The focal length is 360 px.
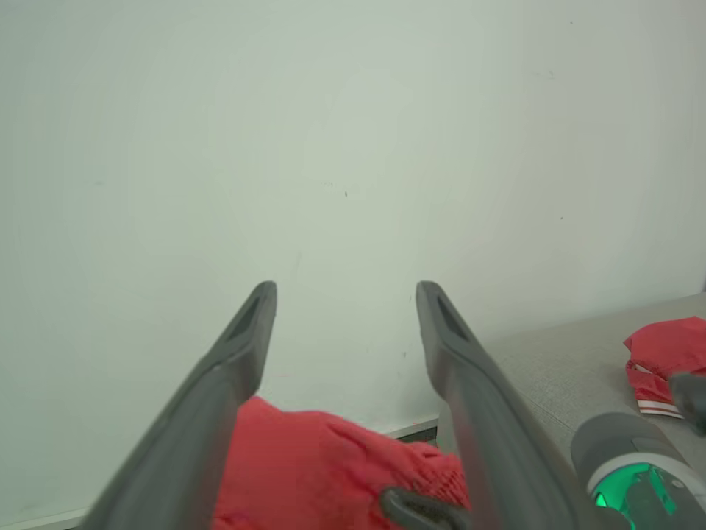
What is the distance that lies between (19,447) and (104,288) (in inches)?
12.06

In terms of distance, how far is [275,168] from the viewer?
565 mm

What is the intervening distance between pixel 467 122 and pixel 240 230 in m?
0.455

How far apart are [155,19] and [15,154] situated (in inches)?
9.88

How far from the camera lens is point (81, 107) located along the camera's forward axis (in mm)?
449

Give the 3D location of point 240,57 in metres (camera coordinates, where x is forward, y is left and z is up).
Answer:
(0.504, 0.157, 0.292)

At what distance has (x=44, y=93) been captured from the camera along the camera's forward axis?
0.429 m

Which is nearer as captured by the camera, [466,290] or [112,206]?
[112,206]

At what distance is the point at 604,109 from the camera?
0.784m

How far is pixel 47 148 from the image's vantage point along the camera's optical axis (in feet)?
1.466

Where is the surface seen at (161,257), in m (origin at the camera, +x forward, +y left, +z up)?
(0.535, 0.290, 0.012)

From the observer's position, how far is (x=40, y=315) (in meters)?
0.491

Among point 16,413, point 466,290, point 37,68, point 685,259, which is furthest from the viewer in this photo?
point 685,259

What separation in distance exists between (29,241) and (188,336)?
0.845ft

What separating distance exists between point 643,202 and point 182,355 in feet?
3.764

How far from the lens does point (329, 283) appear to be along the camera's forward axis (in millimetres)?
656

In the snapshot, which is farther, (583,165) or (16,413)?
(583,165)

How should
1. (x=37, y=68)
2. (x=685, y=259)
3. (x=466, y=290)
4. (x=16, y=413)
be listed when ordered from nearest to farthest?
1. (x=37, y=68)
2. (x=16, y=413)
3. (x=466, y=290)
4. (x=685, y=259)

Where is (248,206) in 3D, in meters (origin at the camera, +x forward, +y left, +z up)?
(0.565, 0.164, 0.092)

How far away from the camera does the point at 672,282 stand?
1064 millimetres

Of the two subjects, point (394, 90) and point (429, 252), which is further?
point (429, 252)

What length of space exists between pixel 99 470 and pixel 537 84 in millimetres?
1080

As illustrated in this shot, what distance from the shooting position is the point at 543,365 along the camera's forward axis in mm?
584
